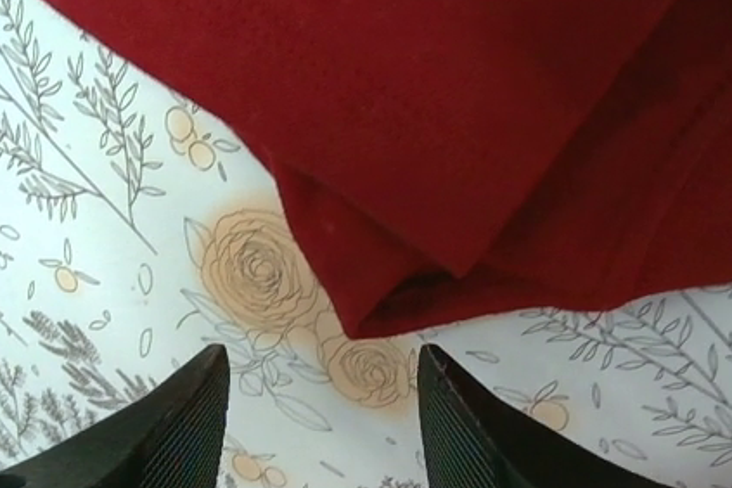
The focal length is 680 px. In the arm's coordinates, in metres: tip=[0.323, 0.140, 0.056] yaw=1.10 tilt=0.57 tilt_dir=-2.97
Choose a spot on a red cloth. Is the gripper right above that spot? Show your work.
Red cloth: at (521, 75)
Going straight down, the gripper lands at: (357, 311)
Gap right in the picture ≈ 0.034 m
Gap up in the picture ≈ 0.059 m
Picture right, in the arm's axes = (cos(yaw), sin(yaw)) = (cos(1.10), sin(1.10)) = (0.454, 0.891)
Picture up, in the arm's axes = (-sin(yaw), cos(yaw)) = (-0.891, 0.454)
Move = gap right × picture right + gap up × picture up = 0.034 × (0.454, 0.891) + 0.059 × (-0.891, 0.454) = (-0.037, 0.057) m
Target = tip + move = (0.323, 0.140) + (-0.037, 0.057) = (0.286, 0.197) m
Length of the move = √((-0.037)² + 0.057²) = 0.068 m
Lined up (within 0.02 m)? 0.068 ≥ 0.02, so no
